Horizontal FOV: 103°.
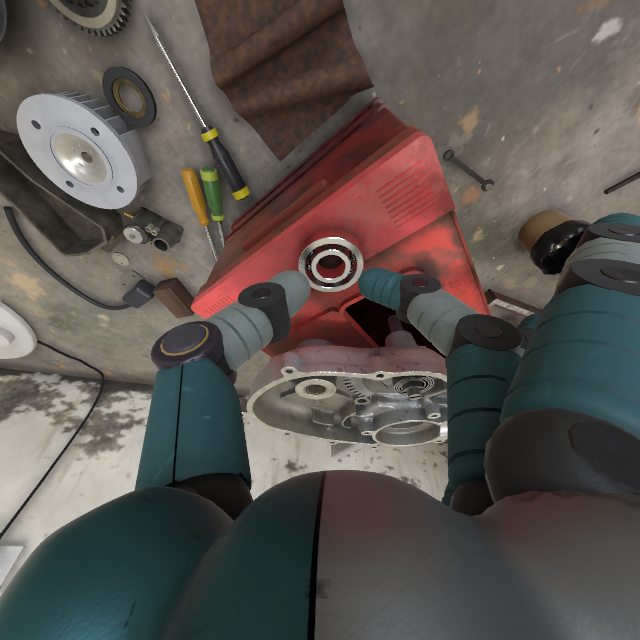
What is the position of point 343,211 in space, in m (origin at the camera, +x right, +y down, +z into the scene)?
(0.019, -0.086, 0.201)

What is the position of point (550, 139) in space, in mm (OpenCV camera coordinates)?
(302, -237, 333)

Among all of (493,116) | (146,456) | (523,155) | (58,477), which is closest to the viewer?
(146,456)

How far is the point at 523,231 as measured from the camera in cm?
41.6

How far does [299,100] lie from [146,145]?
0.213 meters

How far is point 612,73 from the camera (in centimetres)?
28.8

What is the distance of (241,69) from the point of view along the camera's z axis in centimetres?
27.1

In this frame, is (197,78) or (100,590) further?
(197,78)

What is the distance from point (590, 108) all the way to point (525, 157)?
2.81 inches

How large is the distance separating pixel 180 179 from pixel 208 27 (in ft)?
0.553

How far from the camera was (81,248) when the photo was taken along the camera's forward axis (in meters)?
0.412

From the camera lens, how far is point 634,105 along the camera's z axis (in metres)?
0.308

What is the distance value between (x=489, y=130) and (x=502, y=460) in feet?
1.394

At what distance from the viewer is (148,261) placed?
469 mm

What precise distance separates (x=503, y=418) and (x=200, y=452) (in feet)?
0.302

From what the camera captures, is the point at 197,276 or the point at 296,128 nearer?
the point at 296,128

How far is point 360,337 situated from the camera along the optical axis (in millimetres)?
315

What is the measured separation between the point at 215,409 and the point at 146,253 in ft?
1.552

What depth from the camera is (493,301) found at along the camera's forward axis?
49.8cm

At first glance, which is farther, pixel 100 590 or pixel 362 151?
pixel 362 151

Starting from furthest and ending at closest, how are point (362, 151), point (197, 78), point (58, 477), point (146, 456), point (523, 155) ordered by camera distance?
point (58, 477), point (523, 155), point (197, 78), point (362, 151), point (146, 456)

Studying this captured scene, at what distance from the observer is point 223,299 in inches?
10.59

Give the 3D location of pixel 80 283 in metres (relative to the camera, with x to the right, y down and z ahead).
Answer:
(-0.477, -0.073, 0.506)
